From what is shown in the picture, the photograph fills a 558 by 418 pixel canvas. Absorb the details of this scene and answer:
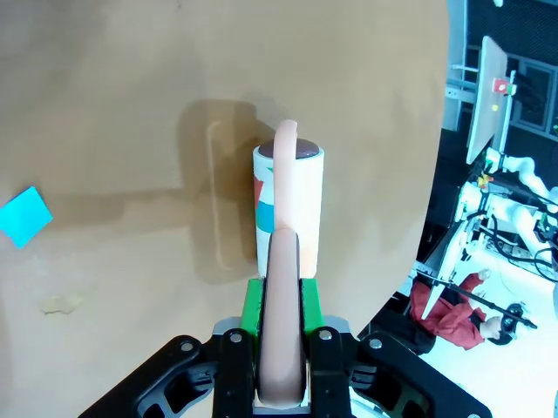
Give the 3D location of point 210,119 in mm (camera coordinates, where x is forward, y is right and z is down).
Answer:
(176, -40, -55)

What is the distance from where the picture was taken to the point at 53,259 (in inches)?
5.14

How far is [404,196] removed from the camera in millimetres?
474

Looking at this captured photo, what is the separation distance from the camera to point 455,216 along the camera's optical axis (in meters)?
1.466

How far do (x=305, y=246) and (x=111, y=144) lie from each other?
0.417 ft

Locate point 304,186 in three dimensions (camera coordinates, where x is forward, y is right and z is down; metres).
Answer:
(0.181, 0.015, -0.016)

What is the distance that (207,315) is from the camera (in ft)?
0.755

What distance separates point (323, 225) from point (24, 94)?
0.888 feet

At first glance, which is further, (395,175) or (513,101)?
(513,101)

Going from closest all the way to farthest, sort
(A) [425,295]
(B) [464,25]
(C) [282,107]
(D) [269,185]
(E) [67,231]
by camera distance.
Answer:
(E) [67,231], (D) [269,185], (C) [282,107], (A) [425,295], (B) [464,25]

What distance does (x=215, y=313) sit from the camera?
0.237 m

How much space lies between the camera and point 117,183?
147 mm

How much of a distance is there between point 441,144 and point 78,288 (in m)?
2.094

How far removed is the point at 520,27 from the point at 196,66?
16.031 ft

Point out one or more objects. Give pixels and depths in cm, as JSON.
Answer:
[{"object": "tiny pale crumb", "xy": [61, 303], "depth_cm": 14.0}]

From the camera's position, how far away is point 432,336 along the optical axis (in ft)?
7.163

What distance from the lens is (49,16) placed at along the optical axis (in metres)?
0.090

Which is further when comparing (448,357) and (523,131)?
(523,131)
